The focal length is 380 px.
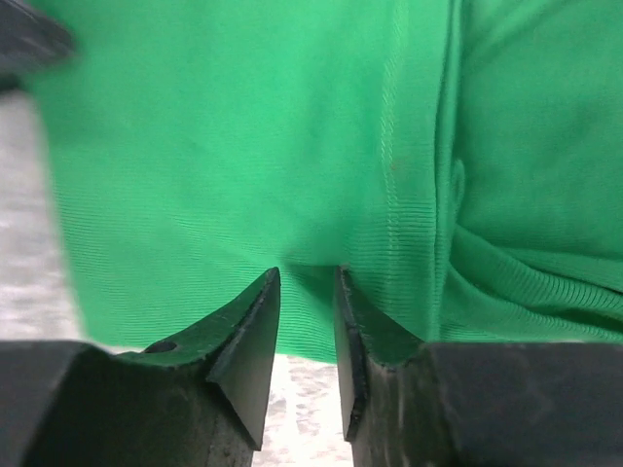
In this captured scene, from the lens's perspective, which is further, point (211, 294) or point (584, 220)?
point (211, 294)

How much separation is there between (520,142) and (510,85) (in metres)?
0.020

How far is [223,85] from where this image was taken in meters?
0.150

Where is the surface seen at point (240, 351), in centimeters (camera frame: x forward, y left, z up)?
(8.1, 1.7, -2.5)

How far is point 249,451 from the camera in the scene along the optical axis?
0.303 feet

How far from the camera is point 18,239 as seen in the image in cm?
21.6

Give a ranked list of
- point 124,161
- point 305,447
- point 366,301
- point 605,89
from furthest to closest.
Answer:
point 305,447
point 124,161
point 605,89
point 366,301

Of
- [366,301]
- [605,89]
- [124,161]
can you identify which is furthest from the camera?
[124,161]

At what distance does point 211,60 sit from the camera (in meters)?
0.149

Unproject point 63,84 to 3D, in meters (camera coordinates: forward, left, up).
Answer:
(0.164, 0.111, 0.064)

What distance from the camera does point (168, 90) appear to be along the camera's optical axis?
0.156 m

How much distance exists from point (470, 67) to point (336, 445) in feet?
0.654

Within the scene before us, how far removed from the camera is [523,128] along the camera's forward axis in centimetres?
13.6

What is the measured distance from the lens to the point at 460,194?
0.141m

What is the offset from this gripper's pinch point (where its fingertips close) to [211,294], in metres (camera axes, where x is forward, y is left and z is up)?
(0.028, 0.044, -0.011)

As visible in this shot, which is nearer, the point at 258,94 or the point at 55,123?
the point at 258,94

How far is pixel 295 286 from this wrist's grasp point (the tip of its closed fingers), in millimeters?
15

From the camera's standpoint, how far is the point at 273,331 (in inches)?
5.12

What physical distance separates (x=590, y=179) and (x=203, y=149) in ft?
0.485

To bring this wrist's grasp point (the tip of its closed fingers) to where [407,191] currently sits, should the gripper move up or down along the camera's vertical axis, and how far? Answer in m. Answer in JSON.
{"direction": "up", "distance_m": 0.032}

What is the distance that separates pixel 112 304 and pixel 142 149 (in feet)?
0.258

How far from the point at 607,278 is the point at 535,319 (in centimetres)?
2.8

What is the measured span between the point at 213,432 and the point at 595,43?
0.524ft

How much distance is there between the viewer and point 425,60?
12.5cm

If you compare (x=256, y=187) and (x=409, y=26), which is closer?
(x=409, y=26)

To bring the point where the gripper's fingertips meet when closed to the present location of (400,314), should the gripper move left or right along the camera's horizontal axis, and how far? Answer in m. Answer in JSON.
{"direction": "right", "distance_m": 0.036}

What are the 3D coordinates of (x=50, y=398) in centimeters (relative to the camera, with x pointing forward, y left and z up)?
(3.1, 2.2, -1.4)
